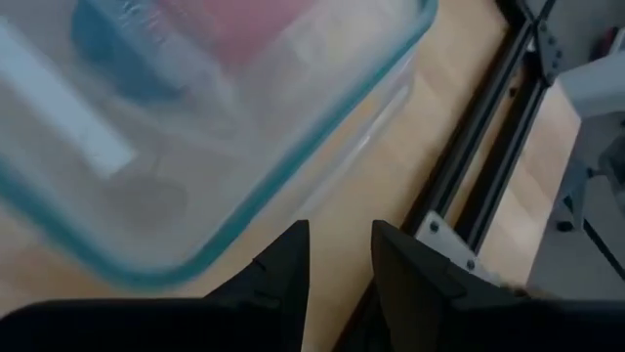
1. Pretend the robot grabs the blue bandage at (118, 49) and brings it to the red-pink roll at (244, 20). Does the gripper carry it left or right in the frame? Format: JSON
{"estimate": "right"}
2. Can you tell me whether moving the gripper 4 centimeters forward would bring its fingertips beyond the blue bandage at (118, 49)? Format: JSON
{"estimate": false}
